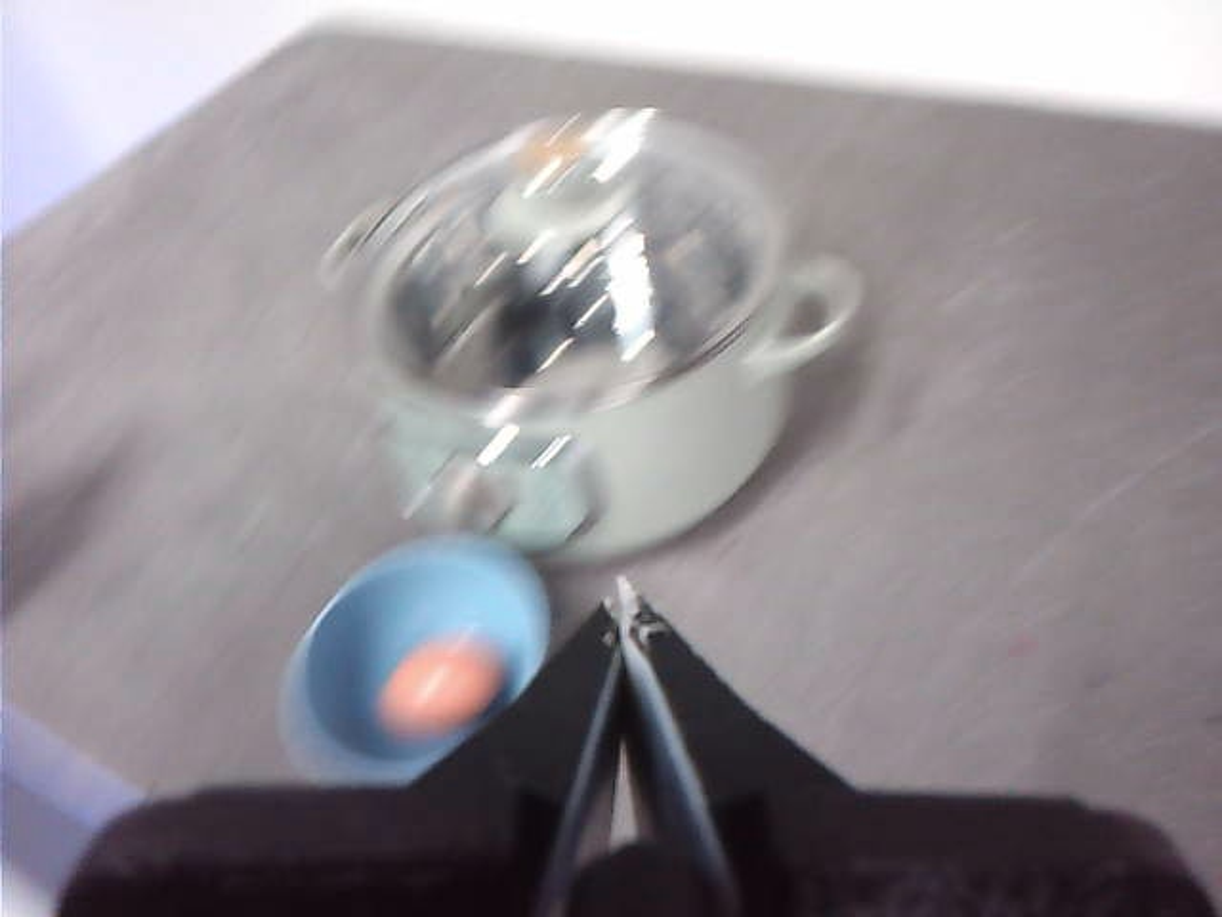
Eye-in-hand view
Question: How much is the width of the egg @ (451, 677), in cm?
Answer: ~4.5 centimeters

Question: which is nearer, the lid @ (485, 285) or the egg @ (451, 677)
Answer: the egg

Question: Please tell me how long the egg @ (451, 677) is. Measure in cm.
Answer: ~6.9 centimeters

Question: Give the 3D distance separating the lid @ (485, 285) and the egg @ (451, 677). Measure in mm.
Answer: ~243 millimeters

